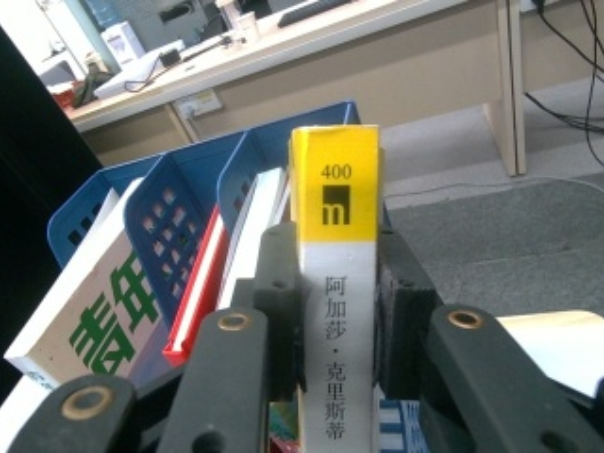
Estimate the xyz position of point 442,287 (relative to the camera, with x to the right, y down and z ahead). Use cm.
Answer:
(44.2, 19.4, 130.6)

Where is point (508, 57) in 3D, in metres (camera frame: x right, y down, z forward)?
(0.654, -0.536, 1.312)

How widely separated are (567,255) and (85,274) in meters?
1.36

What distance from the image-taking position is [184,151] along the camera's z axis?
346 mm

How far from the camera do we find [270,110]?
1.54 meters

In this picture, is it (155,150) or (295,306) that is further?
(155,150)

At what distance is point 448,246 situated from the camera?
1.43 metres

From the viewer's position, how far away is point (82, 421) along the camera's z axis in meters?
0.05

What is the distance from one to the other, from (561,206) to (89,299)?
1.52 m

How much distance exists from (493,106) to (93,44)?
14.203 feet

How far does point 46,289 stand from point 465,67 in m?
1.73

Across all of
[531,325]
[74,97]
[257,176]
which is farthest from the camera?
[74,97]

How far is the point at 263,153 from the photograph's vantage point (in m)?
0.33

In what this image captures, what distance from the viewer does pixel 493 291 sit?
48.68 inches

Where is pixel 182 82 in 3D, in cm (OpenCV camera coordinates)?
(-44.7, -53.7, 150.9)

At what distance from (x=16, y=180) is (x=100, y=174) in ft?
4.20

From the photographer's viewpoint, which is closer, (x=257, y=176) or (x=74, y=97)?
(x=257, y=176)

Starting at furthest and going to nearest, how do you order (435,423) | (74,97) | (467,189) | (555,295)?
(74,97)
(467,189)
(555,295)
(435,423)

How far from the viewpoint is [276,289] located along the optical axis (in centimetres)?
7.6

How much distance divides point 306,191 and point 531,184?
1.68 metres

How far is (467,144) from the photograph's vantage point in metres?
1.85

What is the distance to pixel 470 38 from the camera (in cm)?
129.6

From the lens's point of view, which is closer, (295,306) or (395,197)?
(295,306)
